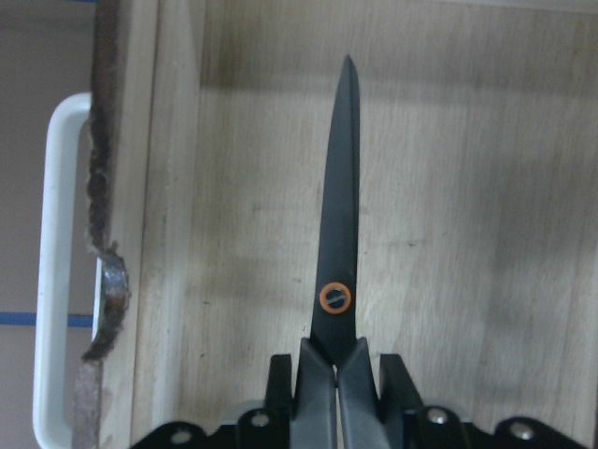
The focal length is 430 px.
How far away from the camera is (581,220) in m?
0.22

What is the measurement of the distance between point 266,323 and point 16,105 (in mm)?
255

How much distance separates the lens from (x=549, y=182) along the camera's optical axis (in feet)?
0.72

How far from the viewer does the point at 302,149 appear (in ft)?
0.73

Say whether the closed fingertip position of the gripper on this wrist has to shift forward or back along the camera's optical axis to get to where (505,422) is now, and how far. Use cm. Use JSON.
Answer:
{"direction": "back", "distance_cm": 5.1}

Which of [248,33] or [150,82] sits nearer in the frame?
[150,82]

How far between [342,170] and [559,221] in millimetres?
141

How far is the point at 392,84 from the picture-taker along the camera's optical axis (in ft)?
0.72

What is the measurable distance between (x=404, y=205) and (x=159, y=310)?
130 millimetres

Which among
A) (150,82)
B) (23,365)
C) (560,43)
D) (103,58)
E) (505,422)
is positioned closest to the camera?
(505,422)

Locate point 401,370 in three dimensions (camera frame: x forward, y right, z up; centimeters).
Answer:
(14.3, 3.2, -4.9)

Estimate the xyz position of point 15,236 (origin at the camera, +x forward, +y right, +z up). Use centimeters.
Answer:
(32.6, -21.8, -0.9)

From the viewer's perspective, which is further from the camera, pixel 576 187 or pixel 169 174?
pixel 576 187

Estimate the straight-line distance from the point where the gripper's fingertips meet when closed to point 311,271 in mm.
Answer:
75

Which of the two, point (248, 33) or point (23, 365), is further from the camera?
point (23, 365)

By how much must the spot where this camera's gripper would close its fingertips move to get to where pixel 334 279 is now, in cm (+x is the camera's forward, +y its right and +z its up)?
(-1.4, -0.1, 4.0)

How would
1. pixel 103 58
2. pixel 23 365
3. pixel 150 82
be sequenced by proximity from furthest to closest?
1. pixel 23 365
2. pixel 150 82
3. pixel 103 58

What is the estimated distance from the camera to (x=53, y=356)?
7.86 inches

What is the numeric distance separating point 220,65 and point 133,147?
0.07 m

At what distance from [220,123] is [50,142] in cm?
7.8

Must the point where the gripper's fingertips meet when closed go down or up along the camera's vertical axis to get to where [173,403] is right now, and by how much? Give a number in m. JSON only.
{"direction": "down", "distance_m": 0.035}

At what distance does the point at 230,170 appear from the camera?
0.23 m

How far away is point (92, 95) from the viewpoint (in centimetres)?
15.8

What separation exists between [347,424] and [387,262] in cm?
9.8

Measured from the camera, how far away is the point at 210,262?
0.749ft

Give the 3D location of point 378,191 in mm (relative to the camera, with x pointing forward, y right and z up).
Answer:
(223, 39, 17)

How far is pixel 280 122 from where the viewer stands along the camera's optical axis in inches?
8.77
